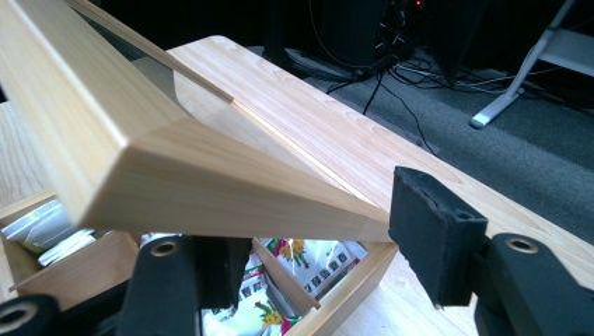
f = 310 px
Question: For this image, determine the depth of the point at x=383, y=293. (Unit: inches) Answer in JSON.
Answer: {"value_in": 10.9}

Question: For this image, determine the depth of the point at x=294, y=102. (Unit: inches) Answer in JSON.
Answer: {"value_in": 18.7}

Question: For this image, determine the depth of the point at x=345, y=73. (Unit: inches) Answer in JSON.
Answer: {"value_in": 69.0}

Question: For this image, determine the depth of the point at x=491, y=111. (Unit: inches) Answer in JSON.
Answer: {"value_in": 61.1}

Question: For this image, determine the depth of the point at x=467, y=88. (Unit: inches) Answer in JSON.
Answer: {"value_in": 68.7}

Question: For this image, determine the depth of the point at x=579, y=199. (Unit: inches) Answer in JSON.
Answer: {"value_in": 47.7}

